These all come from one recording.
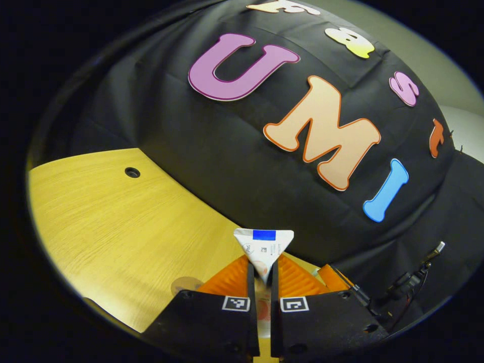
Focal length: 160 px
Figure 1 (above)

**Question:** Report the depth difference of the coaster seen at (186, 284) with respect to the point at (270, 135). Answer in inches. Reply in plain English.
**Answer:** My estimate is -8.1 inches.

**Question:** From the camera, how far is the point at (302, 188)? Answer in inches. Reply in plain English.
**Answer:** 18.9 inches from the camera.

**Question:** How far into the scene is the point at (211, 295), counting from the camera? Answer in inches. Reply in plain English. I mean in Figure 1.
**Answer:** Around 2.4 inches.

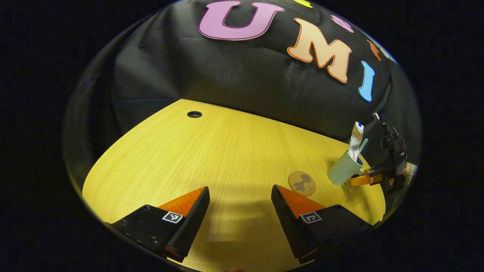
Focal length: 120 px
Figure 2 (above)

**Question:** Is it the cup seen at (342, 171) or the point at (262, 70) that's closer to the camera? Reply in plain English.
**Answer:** The cup seen at (342, 171) is closer.

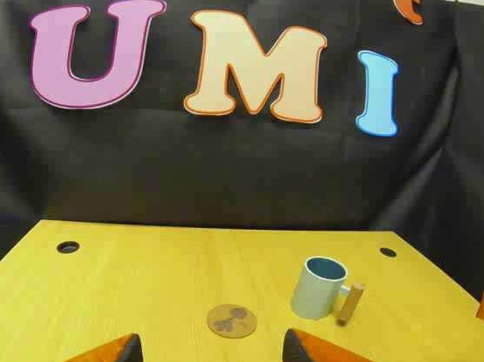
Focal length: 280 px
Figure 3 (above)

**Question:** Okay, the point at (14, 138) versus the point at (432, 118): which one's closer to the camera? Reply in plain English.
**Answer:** The point at (14, 138) is closer.

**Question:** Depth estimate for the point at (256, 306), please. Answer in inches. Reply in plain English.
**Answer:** The point at (256, 306) sits about 16.9 inches away.

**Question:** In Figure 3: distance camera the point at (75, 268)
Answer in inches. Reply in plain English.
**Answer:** 17.4 inches, roughly.

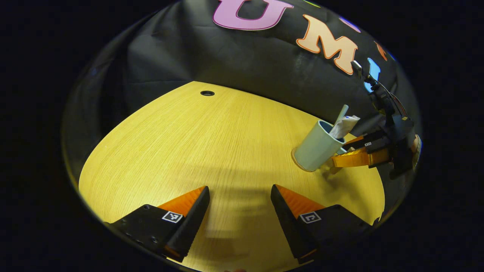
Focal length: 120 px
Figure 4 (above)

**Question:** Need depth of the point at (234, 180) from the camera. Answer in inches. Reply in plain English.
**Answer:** I'd say 7.5 inches.

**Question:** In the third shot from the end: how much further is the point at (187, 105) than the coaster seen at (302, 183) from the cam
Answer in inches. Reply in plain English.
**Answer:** I'd say 8.1 inches.

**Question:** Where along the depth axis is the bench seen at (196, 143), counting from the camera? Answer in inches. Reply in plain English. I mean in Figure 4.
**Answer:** Its depth is about 9.1 inches.

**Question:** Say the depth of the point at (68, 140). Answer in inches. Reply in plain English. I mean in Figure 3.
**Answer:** The point at (68, 140) sits about 21.7 inches away.

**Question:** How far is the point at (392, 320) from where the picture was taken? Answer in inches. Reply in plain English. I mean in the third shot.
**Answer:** Approximately 14.7 inches.

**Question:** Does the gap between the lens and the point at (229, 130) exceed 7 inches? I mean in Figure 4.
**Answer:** Yes.

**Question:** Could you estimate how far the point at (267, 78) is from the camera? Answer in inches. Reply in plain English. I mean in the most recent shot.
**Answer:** I'd estimate 18.2 inches.

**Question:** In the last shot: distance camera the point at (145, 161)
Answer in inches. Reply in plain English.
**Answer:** Looks like 6.4 inches.

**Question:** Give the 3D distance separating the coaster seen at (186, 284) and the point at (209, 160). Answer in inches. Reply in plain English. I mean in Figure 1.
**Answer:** ~16.0 inches

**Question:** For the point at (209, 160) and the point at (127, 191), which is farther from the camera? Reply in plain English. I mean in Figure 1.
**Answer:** Probably the point at (209, 160).

